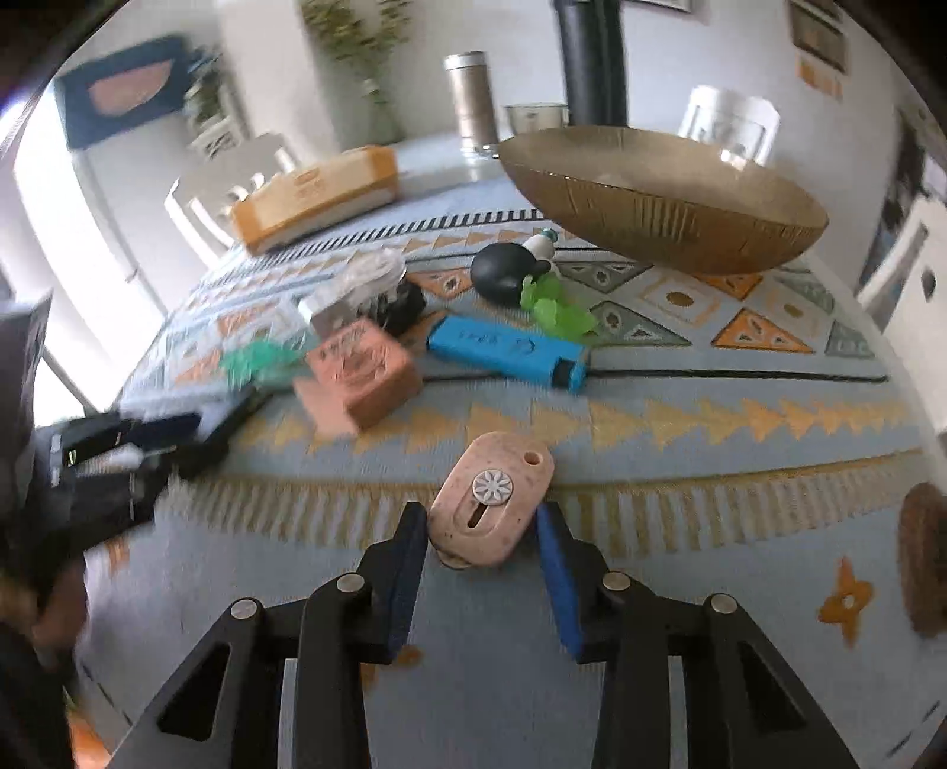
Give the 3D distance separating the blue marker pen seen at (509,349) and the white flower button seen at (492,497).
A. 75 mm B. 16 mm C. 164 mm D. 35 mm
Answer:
A.
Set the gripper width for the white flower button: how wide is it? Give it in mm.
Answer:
14 mm
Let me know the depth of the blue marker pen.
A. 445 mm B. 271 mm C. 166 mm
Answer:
C.
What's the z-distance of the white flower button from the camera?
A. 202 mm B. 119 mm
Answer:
B.
